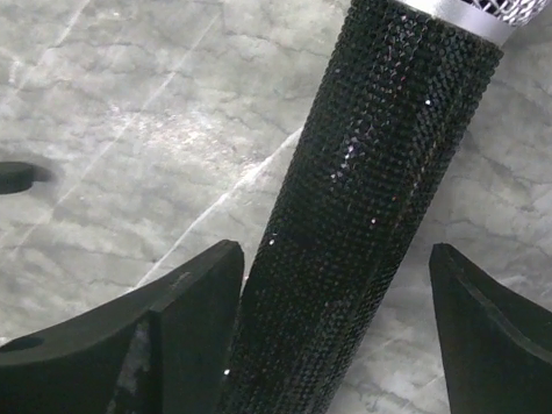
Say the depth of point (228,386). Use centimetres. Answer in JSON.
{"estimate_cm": 14.6}

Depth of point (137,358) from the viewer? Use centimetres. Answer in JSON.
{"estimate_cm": 8.1}

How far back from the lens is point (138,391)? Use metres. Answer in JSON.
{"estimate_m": 0.081}

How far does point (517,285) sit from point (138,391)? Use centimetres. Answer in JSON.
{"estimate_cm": 12.5}

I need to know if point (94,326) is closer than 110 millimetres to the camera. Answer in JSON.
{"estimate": true}

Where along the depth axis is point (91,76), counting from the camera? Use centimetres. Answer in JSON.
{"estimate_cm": 17.4}

